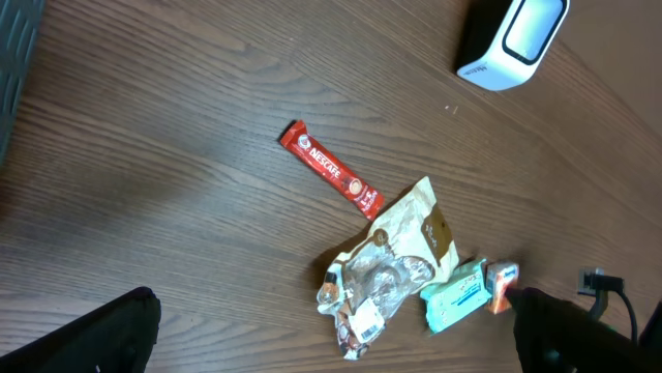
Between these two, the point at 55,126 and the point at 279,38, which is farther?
the point at 279,38

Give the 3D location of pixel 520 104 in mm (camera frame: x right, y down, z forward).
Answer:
(299, -131, 529)

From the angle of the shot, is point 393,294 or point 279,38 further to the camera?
point 393,294

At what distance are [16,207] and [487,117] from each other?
558 millimetres

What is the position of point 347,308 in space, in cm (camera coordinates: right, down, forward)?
(1.8, 14.4, 40.0)

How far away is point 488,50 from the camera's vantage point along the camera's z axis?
0.406 metres

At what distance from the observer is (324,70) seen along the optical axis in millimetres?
380

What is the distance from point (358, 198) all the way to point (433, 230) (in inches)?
4.93

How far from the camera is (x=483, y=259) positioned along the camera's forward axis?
514mm

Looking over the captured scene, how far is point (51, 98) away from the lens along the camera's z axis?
0.278 meters

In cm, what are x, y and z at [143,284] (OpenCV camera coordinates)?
(-18.6, 9.5, 32.7)

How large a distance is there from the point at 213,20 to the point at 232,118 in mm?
95

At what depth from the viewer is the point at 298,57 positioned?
0.365m

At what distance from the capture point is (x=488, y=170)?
516 millimetres

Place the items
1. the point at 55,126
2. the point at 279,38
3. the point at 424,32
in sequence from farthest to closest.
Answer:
1. the point at 424,32
2. the point at 279,38
3. the point at 55,126

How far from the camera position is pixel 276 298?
0.391 metres

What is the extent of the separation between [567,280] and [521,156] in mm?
296

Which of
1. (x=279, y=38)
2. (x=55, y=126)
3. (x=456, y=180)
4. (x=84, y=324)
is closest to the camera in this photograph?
(x=84, y=324)

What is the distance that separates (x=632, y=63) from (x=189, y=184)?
0.833 m

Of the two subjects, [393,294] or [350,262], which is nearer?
[350,262]

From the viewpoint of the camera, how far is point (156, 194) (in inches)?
12.68

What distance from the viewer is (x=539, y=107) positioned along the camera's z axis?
1.802 ft

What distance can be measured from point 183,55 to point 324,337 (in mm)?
359
